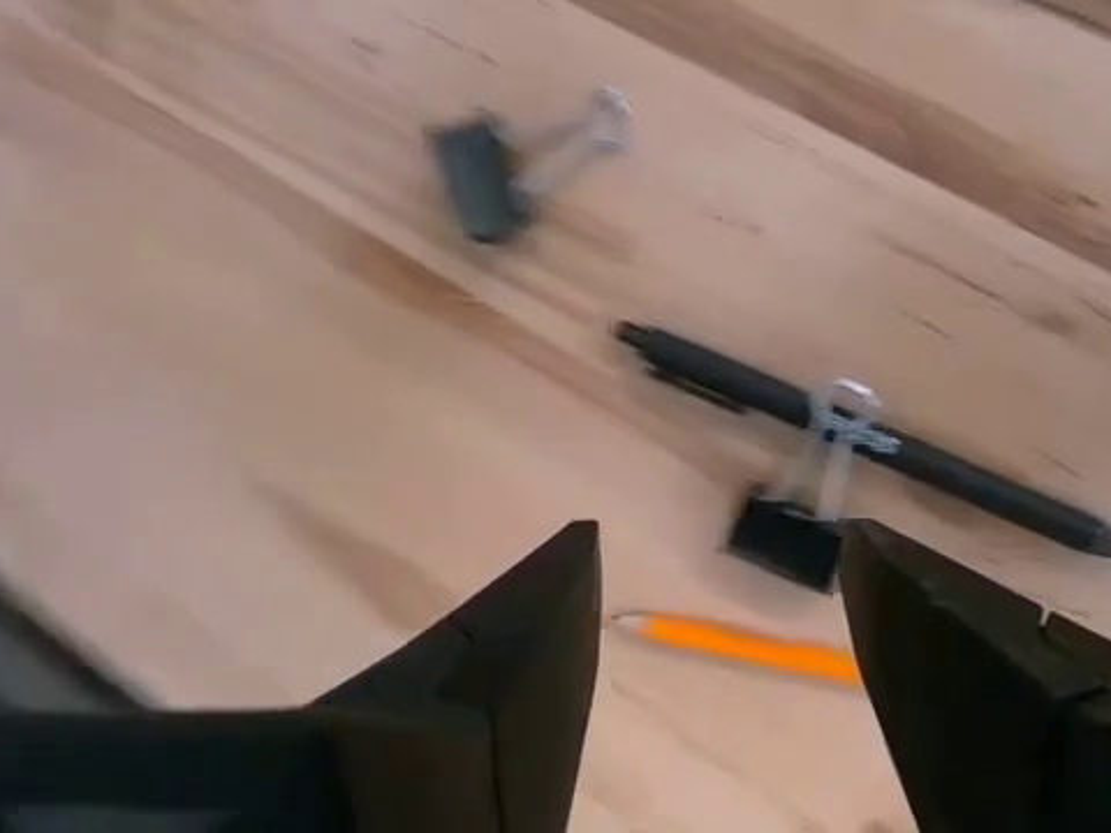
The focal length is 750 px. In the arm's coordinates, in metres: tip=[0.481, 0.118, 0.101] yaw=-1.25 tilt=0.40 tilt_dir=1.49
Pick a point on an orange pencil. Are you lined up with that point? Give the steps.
Orange pencil: pixel (815, 660)
Going straight down, the gripper lands at: (836, 420)
Error right in the image ≈ -0.002 m
Error up in the image ≈ -0.071 m
Image right, in the arm's axes = (cos(yaw), sin(yaw)) = (cos(-1.25), sin(-1.25)) = (0.315, -0.949)
Image up, in the arm's axes = (-sin(yaw), cos(yaw)) = (0.949, 0.315)
Move = error right × image right + error up × image up = -0.002 × (0.315, -0.949) + (-0.071) × (0.949, 0.315) = (-0.068, -0.020) m
New position = tip + move = (0.481, 0.118) + (-0.068, -0.020) = (0.413, 0.098) m
Length of the move = √((-0.068)² + (-0.020)²) = 0.071 m
Lined up (within 0.02 m)? 0.071 ≥ 0.02, so no
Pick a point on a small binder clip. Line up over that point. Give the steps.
Small binder clip: pixel (496, 195)
Going straight down, the gripper lands at: (836, 420)
Error right in the image ≈ -0.093 m
Error up in the image ≈ 0.058 m
Image right, in the arm's axes = (cos(yaw), sin(yaw)) = (cos(-1.25), sin(-1.25)) = (0.315, -0.949)
Image up, in the arm's axes = (-sin(yaw), cos(yaw)) = (0.949, 0.315)
Move = error right × image right + error up × image up = -0.093 × (0.315, -0.949) + 0.058 × (0.949, 0.315) = (0.026, 0.107) m
New position = tip + move = (0.481, 0.118) + (0.026, 0.107) = (0.507, 0.225) m
Length of the move = √(0.026² + 0.107²) = 0.110 m
Lined up already (within 0.02 m)? 0.110 ≥ 0.02, so no
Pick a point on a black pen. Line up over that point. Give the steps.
Black pen: pixel (707, 373)
Going straight down, the gripper lands at: (836, 420)
Error right in the image ≈ -0.035 m
Error up in the image ≈ 0.011 m
Image right, in the arm's axes = (cos(yaw), sin(yaw)) = (cos(-1.25), sin(-1.25)) = (0.315, -0.949)
Image up, in the arm's axes = (-sin(yaw), cos(yaw)) = (0.949, 0.315)
Move = error right × image right + error up × image up = -0.035 × (0.315, -0.949) + 0.011 × (0.949, 0.315) = (-0.001, 0.037) m
New position = tip + move = (0.481, 0.118) + (-0.001, 0.037) = (0.480, 0.155) m
Length of the move = √((-0.001)² + 0.037²) = 0.037 m
Lined up already (within 0.02 m)? 0.037 ≥ 0.02, so no
